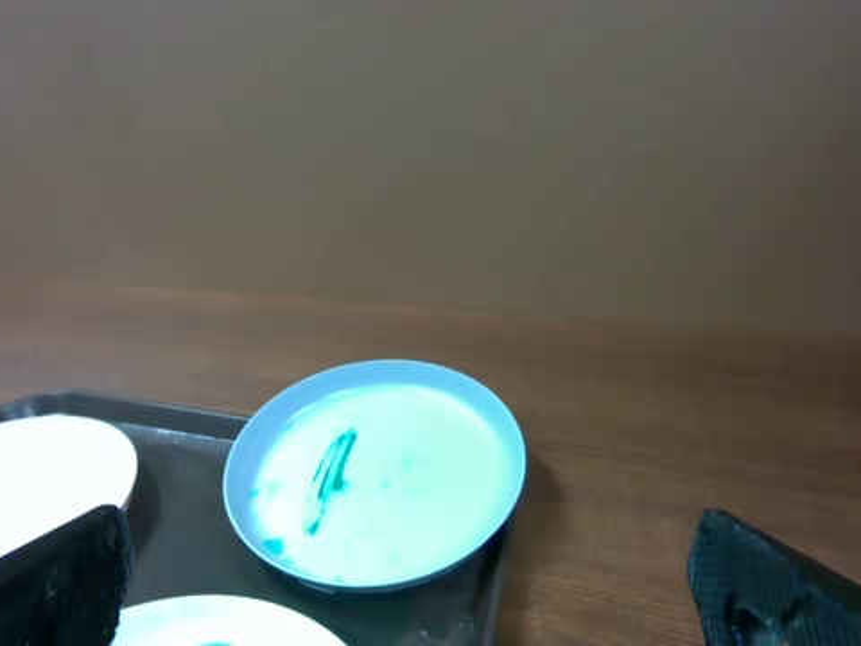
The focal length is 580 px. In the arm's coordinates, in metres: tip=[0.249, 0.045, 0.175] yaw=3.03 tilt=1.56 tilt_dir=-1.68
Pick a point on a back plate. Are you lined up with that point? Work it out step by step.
Back plate: at (375, 471)
Going straight down, the gripper lands: below the image
Offset right in the image ≈ -0.028 m
Offset up in the image ≈ 0.223 m
Image right, in the arm's axes = (cos(yaw), sin(yaw)) = (cos(3.03), sin(3.03)) = (-0.994, 0.111)
Image up, in the arm's axes = (-sin(yaw), cos(yaw)) = (-0.111, -0.994)
Move = offset right × image right + offset up × image up = -0.028 × (-0.994, 0.111) + 0.223 × (-0.111, -0.994) = (0.003, -0.225) m
New position = tip + move = (0.249, 0.045) + (0.003, -0.225) = (0.252, -0.180) m
Distance to move = √(0.003² + (-0.225)²) = 0.225 m
Lined up (within 0.02 m)? 0.225 ≥ 0.02, so no
